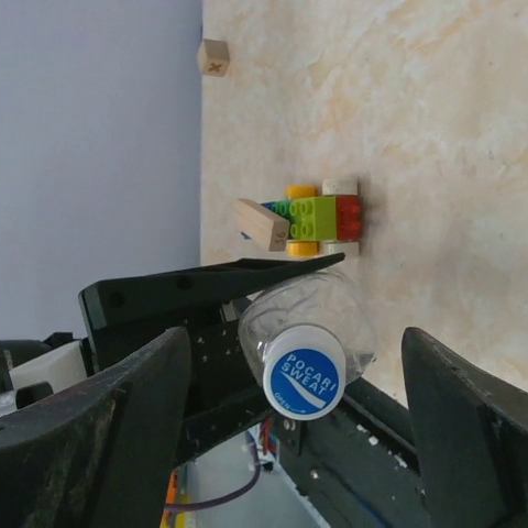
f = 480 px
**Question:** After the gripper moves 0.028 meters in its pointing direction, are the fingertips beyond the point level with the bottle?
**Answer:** yes

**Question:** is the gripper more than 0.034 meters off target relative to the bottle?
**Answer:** no

